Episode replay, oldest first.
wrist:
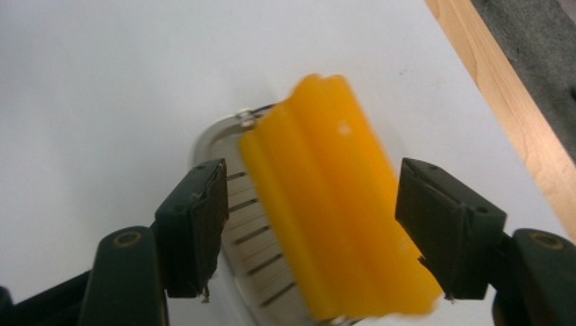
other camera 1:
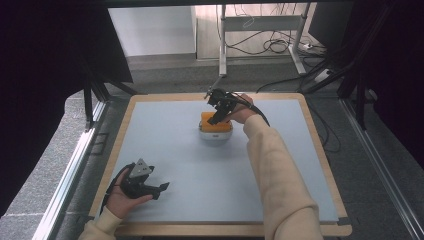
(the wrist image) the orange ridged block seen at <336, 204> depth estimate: 15.3 centimetres
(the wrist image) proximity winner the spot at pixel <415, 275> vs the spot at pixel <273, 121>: the spot at pixel <415, 275>
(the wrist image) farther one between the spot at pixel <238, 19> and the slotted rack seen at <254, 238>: the spot at pixel <238, 19>
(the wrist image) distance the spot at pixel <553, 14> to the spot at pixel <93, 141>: 136.6 centimetres
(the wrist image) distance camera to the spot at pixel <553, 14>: 97.8 centimetres
